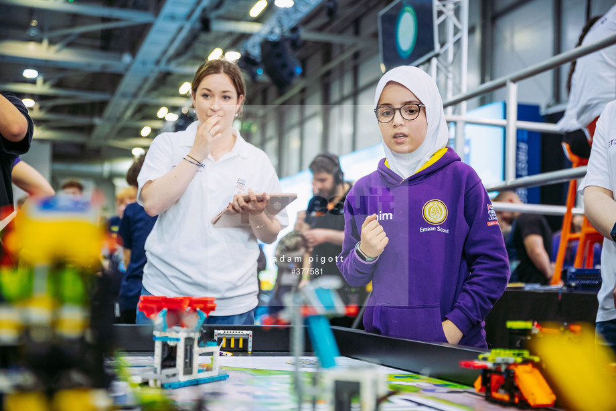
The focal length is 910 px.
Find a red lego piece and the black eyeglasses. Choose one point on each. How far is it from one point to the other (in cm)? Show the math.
Red lego piece: pixel (175, 304), depth: about 182.2 cm
Black eyeglasses: pixel (404, 112), depth: about 244.7 cm
Gap across the image: about 68.8 cm
Depth gap = 244.7 - 182.2 = 62.5 cm
Distance = sqrt(gap across the image^2 + depth gap^2) = sqrt(68.8^2 + 62.5^2) = 92.9 cm
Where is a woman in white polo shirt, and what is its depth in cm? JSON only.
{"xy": [201, 196], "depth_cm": 255.6}
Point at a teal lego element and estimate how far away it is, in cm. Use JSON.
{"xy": [194, 381], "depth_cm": 177.0}
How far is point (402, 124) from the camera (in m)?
2.437
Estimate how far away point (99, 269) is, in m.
1.433
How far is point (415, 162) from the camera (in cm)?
245.6
